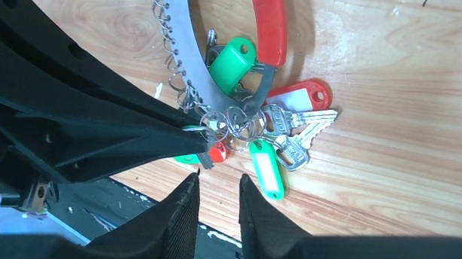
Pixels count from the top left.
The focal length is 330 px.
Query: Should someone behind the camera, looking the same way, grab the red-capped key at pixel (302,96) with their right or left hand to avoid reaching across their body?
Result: Right.
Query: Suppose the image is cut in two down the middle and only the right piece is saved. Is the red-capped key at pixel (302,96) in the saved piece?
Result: Yes.
